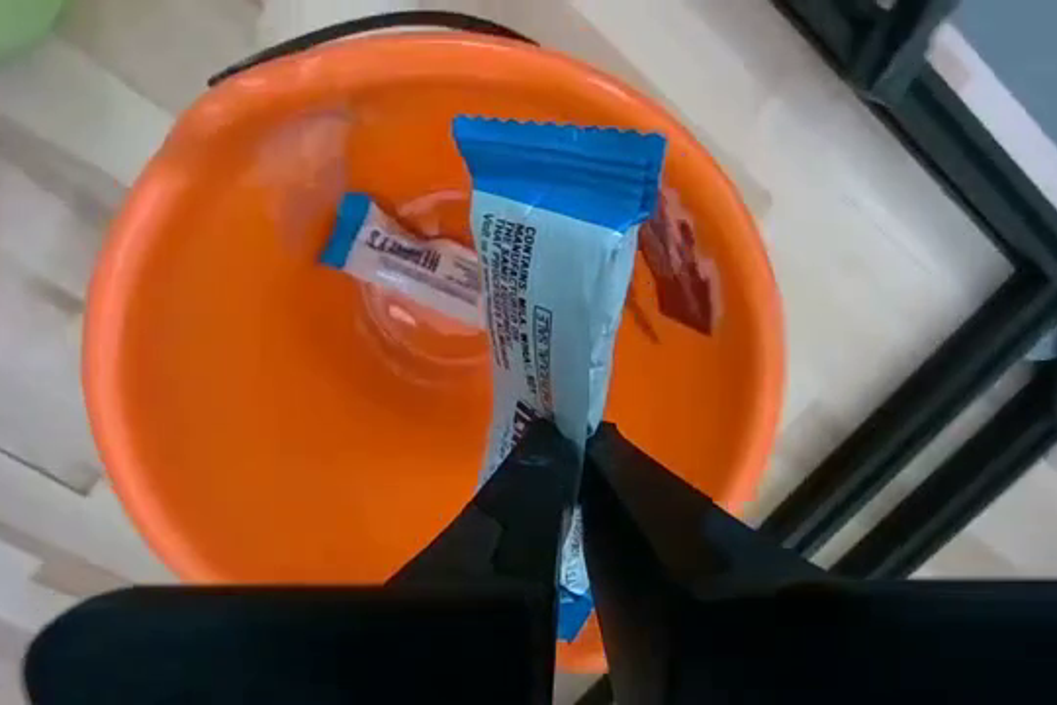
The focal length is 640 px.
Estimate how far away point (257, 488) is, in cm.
19.0
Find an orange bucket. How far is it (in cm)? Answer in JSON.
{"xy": [173, 451], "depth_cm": 16.4}
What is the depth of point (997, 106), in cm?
27.2
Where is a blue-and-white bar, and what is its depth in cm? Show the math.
Pixel: (545, 294)
Endpoints: (558, 126), (585, 440)
Span in the image = √((585 - 558)² + (440 - 126)²) = 315 px
Physical span ≈ 4.7 cm
Depth = focal length · physical span / span in the image = 640 · 4.7 / 315 = 9.5 cm
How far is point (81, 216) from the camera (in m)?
0.259
